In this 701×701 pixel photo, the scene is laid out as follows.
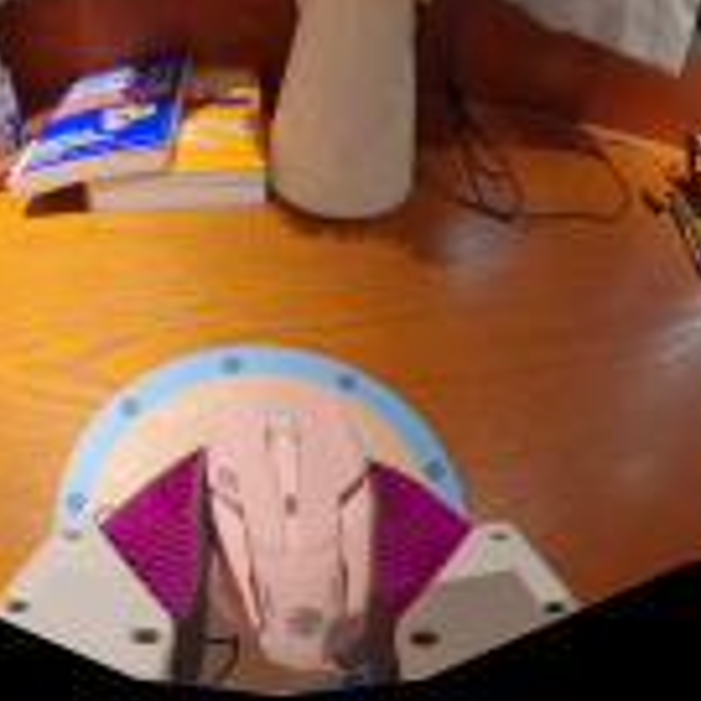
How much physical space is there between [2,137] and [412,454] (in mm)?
437

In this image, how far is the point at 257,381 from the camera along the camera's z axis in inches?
10.40

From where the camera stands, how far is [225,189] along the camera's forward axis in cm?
33.3

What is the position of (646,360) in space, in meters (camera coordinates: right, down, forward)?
(0.252, 0.019, 0.322)

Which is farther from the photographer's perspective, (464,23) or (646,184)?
(646,184)

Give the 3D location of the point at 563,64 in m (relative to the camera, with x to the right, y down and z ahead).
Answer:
(0.315, -0.372, 0.484)

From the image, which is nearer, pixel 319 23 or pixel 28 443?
pixel 28 443

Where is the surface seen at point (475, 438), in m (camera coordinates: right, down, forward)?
(0.077, 0.055, 0.267)

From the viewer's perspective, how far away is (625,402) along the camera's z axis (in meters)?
0.30

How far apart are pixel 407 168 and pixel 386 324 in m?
0.14

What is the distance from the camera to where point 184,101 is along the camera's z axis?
1.198ft

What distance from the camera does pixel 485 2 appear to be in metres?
0.40

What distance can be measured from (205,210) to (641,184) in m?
0.56

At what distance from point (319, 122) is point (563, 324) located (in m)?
0.24

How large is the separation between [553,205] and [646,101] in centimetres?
39.7

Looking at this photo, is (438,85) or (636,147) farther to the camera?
(636,147)

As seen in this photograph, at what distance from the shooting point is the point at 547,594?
79 mm

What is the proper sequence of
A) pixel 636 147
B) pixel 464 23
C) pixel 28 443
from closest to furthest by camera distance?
pixel 28 443, pixel 464 23, pixel 636 147

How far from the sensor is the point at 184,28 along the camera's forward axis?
1.228 feet

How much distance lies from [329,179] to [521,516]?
0.27 metres

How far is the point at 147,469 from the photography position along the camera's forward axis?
0.22 meters

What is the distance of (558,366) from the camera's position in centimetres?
30.6

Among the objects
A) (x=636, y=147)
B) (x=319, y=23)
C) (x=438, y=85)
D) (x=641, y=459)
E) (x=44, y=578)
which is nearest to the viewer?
(x=44, y=578)
